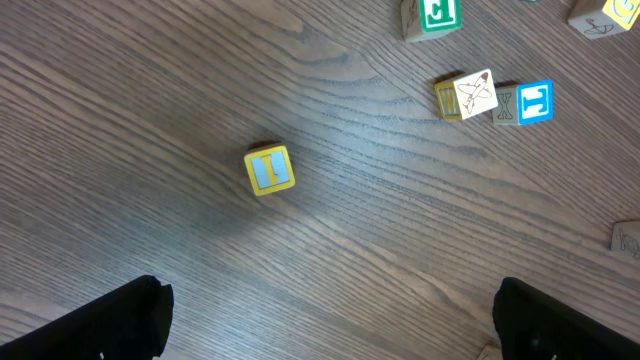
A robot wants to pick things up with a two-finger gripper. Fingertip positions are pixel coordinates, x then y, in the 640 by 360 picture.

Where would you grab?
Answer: [[237, 174], [302, 155]]

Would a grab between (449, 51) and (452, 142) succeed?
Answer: Yes

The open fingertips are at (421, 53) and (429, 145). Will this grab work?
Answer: No

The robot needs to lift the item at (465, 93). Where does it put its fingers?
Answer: [[451, 61], [463, 130]]

